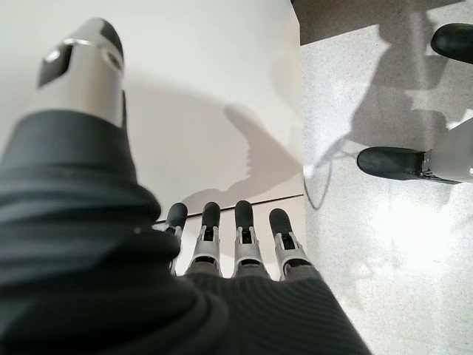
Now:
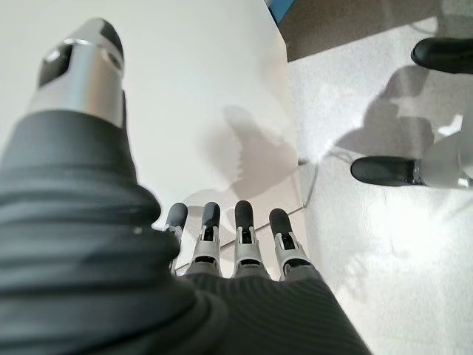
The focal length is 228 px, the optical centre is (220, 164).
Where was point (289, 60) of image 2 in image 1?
[302, 43]
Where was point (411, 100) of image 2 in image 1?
[427, 90]
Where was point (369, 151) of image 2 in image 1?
[378, 142]
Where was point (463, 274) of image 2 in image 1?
[465, 274]
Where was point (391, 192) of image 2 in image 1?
[397, 186]
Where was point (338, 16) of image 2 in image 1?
out of view
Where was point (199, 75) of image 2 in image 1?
[196, 32]
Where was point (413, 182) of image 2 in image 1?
[421, 175]
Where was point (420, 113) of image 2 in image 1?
[435, 104]
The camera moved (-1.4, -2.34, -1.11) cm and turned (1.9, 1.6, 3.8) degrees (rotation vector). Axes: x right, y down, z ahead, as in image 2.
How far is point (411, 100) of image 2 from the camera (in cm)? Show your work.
In image 1: (427, 90)
Lens distortion: too large to triangulate
Depth ≈ 51.1 cm
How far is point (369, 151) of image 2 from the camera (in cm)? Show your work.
In image 1: (378, 142)
Lens distortion: too large to triangulate
Depth ≈ 53.2 cm
